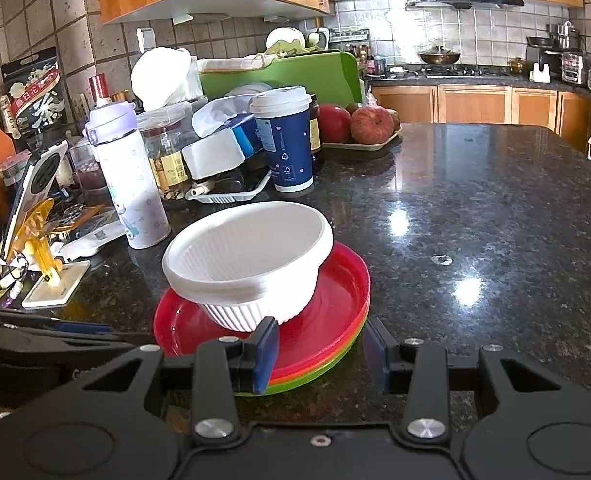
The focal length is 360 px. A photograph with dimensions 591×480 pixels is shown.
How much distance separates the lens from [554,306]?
0.259 metres

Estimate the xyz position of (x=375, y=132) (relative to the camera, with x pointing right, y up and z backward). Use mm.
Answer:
(144, 196, -624)

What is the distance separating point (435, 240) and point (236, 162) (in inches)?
12.10

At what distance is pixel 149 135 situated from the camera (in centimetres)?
53.0

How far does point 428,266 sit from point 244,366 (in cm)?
28.9

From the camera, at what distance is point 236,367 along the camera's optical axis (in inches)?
3.72

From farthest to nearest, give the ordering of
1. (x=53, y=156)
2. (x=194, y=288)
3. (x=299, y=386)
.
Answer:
(x=53, y=156), (x=299, y=386), (x=194, y=288)

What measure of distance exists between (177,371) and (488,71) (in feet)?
10.212

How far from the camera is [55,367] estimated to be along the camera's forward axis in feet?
0.329

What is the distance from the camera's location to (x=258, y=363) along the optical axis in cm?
9.9

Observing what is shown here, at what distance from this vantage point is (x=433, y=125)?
76.0 cm

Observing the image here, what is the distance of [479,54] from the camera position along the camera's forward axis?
8.509 ft

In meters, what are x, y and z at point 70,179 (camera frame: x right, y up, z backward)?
(-0.572, 0.151, -0.781)

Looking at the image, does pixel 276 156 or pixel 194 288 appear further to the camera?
pixel 276 156

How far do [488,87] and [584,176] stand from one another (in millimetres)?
2263

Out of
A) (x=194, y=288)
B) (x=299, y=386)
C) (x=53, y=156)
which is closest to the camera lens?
(x=194, y=288)

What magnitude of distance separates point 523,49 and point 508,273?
10.767 ft

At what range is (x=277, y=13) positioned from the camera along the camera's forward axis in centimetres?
185.3

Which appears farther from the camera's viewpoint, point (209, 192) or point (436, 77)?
point (436, 77)

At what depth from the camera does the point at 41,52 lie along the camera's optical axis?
2.469ft

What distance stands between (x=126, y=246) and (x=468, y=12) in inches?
127.43

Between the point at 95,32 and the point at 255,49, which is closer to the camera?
the point at 95,32

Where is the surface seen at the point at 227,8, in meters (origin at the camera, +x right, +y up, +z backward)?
(-0.294, 0.939, -1.244)
